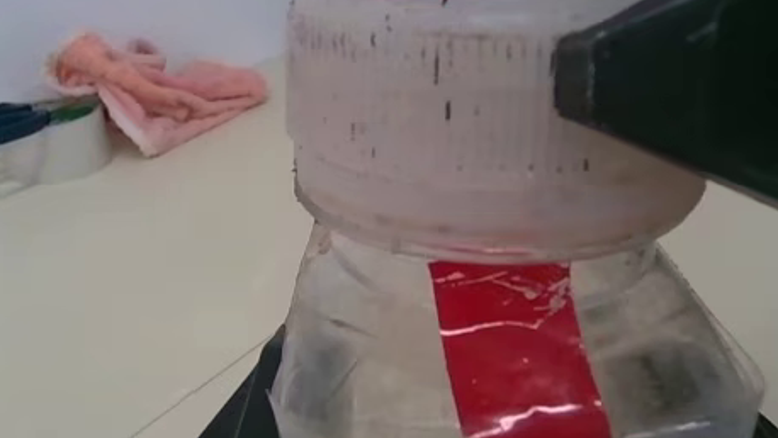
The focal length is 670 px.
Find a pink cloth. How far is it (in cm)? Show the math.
Pixel: (163, 109)
Endpoints: (49, 72), (226, 120)
Span in pixels = √((226 − 49)² + (120 − 72)²) = 183 px
True span ≈ 14.4 cm
Distance = focal length × true span ÷ span in pixels = 670 × 14.4 ÷ 183 = 52.7 cm
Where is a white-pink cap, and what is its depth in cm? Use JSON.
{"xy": [435, 148], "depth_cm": 5.5}
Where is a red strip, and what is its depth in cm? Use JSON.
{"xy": [534, 418], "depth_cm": 5.4}
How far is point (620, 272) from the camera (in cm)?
6.4
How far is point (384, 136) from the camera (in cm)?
5.6
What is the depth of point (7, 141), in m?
0.462
